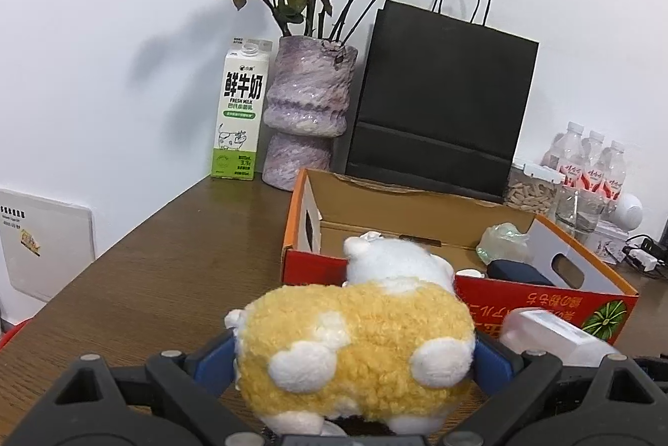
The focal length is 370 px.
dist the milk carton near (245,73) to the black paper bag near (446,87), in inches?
12.2 in
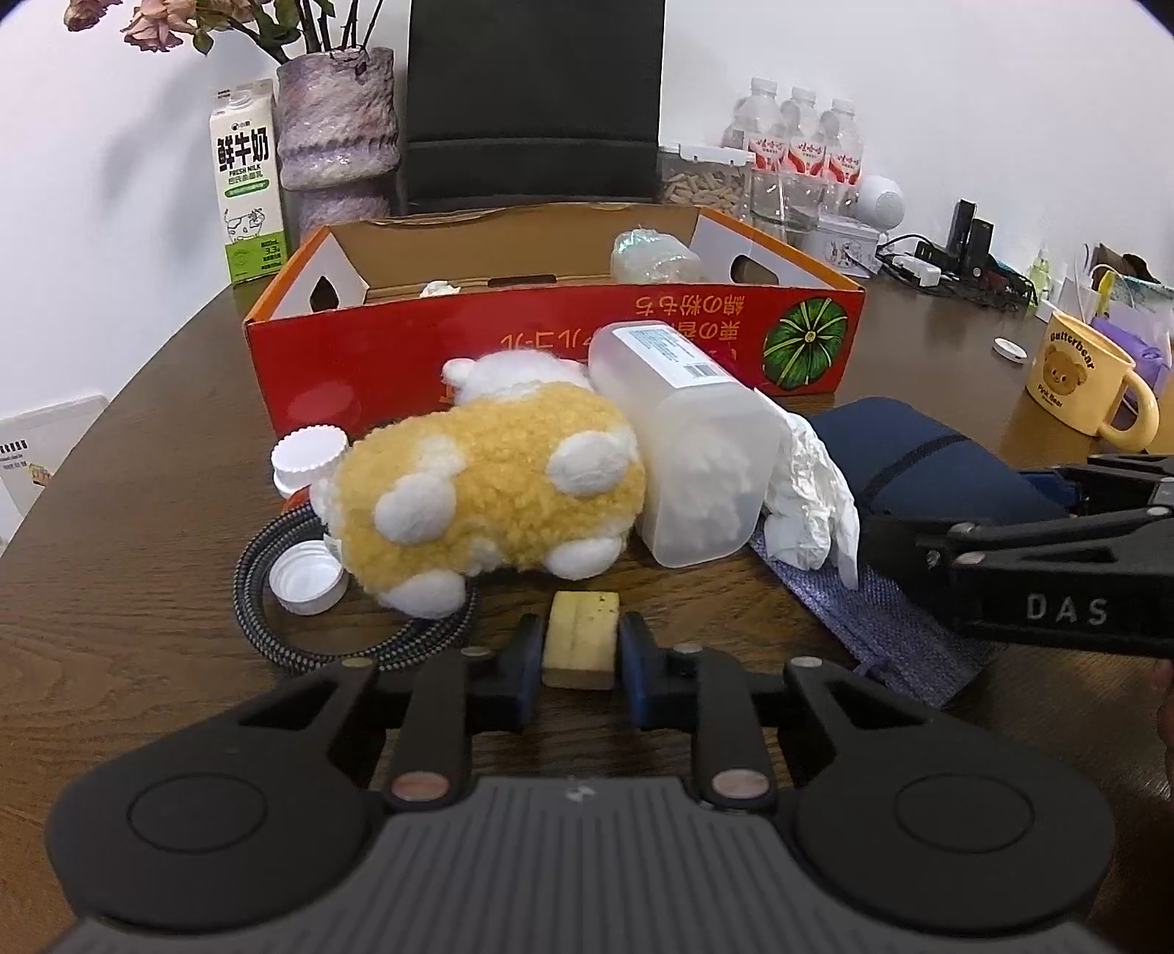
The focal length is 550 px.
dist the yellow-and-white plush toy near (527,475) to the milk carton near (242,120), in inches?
22.5 in
